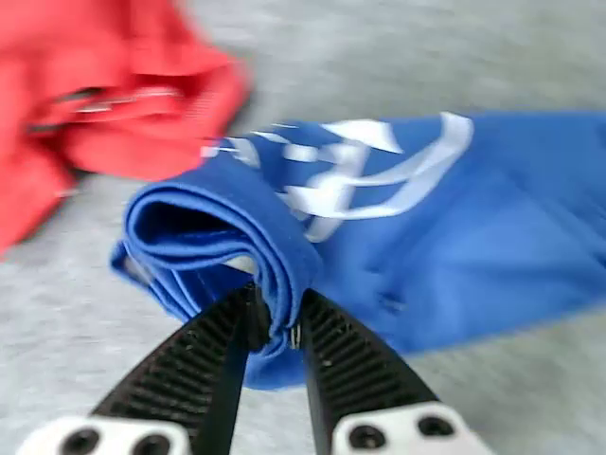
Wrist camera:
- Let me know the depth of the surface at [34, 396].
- 11.6 inches
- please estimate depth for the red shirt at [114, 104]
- 9.2 inches
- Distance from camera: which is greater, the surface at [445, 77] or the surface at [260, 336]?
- the surface at [445, 77]
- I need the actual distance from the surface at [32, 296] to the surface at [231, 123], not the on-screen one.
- 6.8 inches
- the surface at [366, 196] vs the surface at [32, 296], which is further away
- the surface at [32, 296]
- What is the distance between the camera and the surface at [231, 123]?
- 9.7 inches
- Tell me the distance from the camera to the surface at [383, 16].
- 9.0 inches
